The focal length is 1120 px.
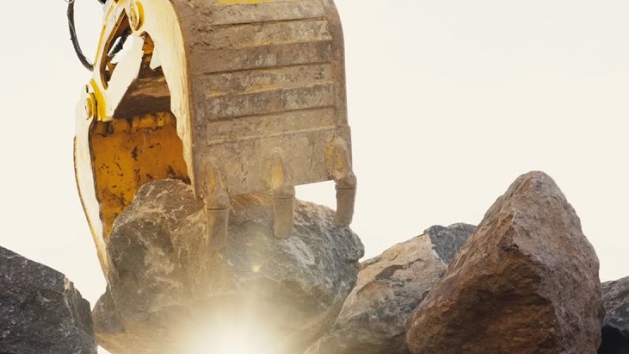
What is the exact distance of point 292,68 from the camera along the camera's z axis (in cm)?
402

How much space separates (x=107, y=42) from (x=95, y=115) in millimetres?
359

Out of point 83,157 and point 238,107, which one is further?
point 83,157

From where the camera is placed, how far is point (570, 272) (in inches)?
171

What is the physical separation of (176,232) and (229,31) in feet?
3.34

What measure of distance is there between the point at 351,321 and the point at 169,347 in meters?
0.82

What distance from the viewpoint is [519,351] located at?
426 centimetres

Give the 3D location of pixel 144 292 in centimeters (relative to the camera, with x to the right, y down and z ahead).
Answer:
(-71, 48, 468)

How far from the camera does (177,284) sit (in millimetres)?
4617

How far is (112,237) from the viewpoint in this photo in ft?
15.4

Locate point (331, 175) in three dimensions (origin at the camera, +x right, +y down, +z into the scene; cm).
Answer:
(6, -1, 404)

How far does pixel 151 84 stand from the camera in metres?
4.65

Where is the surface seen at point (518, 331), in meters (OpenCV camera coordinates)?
(0.76, 0.57, 4.24)

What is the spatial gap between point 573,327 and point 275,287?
1.15 m

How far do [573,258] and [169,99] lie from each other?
188 centimetres

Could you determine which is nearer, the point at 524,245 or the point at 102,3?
the point at 524,245

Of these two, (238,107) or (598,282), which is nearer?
(238,107)

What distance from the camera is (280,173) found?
3963 millimetres

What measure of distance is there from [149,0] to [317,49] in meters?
0.68

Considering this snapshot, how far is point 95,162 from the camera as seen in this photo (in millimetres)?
5131

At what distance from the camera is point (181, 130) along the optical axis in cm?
396
